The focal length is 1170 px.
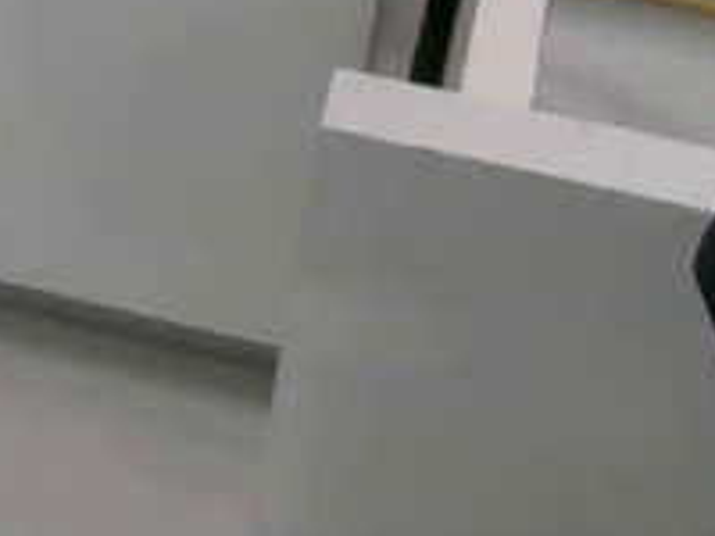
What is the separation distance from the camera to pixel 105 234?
656 mm

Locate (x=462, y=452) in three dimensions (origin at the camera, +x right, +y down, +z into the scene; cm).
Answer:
(2.8, 5.2, 33.3)

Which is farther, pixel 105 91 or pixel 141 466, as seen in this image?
pixel 141 466

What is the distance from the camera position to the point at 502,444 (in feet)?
1.07

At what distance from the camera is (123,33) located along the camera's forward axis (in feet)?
1.75

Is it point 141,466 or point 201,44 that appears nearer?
point 201,44

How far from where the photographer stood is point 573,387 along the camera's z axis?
0.30 m

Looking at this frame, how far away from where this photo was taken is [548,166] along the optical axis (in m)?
0.25

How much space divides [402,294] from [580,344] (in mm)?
44

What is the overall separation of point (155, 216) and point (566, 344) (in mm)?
384

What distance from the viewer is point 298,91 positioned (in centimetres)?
54.3

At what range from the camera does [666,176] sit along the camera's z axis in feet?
0.82

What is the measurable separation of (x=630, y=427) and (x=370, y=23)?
0.817 ft

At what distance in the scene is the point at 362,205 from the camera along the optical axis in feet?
0.87

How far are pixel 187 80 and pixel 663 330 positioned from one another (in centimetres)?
32.7

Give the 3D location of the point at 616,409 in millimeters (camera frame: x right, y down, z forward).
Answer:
(63, 36, 303)

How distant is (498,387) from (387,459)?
52mm

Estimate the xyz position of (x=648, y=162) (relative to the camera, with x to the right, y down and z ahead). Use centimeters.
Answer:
(5.8, -2.1, 25.2)

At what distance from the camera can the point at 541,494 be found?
34.2cm
